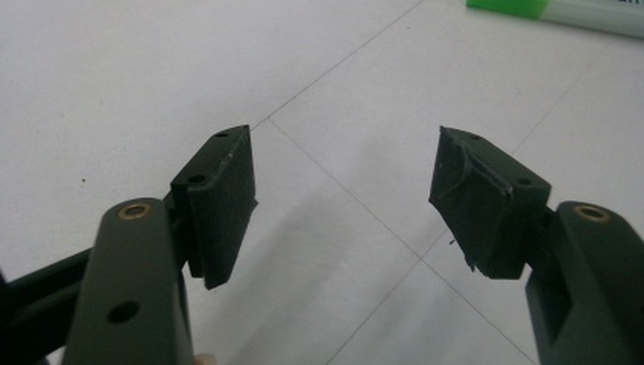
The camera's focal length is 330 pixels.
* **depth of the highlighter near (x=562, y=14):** 0.176 m
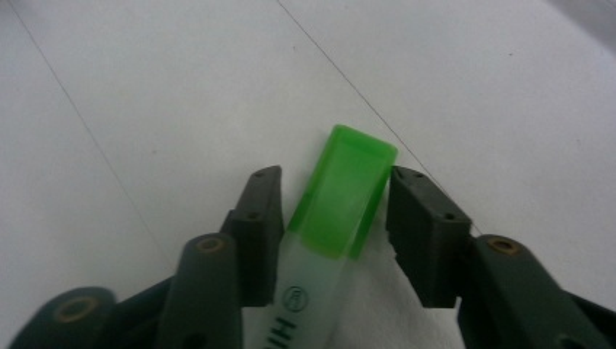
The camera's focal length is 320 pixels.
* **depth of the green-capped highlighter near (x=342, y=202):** 0.100 m
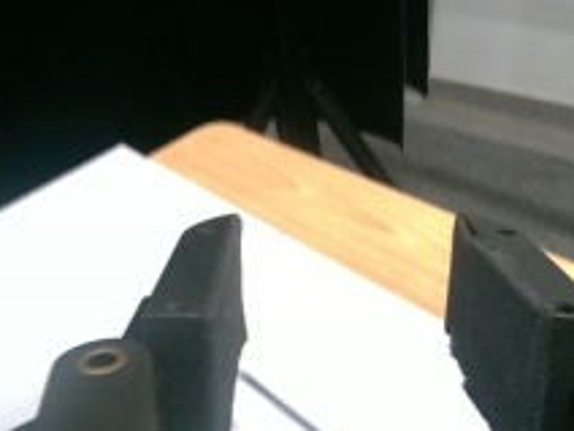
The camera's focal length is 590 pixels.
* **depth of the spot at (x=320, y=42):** 1.347 m
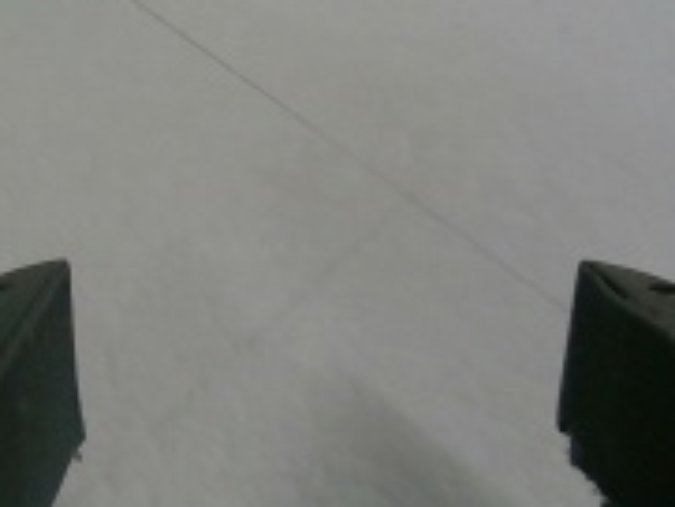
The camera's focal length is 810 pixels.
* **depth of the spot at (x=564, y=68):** 0.194 m
